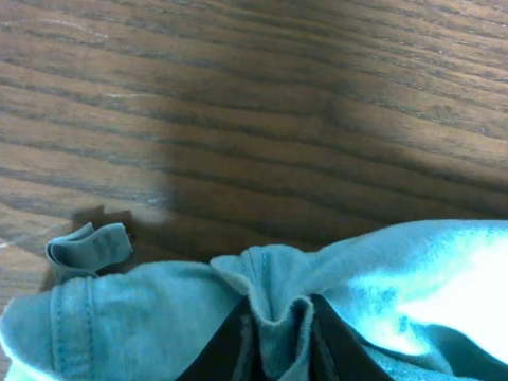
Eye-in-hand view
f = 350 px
Input: For alignment with the cloth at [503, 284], what lateral step should the arm take (cm)? Leave out the unit. Positive means right.
Output: +9.0
Input: For this image, determine the depth of the cloth. I need it in cm. Leave out the unit.
Output: 13.8
